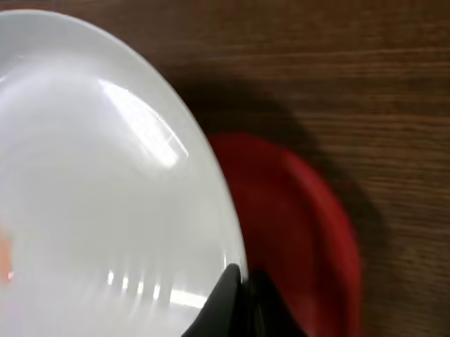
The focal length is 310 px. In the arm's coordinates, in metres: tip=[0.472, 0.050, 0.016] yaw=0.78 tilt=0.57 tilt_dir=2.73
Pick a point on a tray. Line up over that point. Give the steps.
Tray: pixel (295, 235)
Where the gripper would land: (260, 262)
Gap right in the image ≈ 0.015 m
Gap up in the image ≈ 0.011 m
Image right, in the arm's axes = (cos(yaw), sin(yaw)) = (cos(0.78), sin(0.78)) = (0.711, 0.703)
Image up, in the arm's axes = (-sin(yaw), cos(yaw)) = (-0.703, 0.711)
Move = gap right * image right + gap up * image up = 0.015 * (0.711, 0.703) + 0.011 * (-0.703, 0.711) = (0.003, 0.018) m
Goal = tip + move = (0.472, 0.050) + (0.003, 0.018) = (0.475, 0.068) m
Length of the move = sqrt(0.003^2 + 0.018^2) = 0.018 m
Already lined up (within 0.02 m)? 0.018 < 0.02, so yes
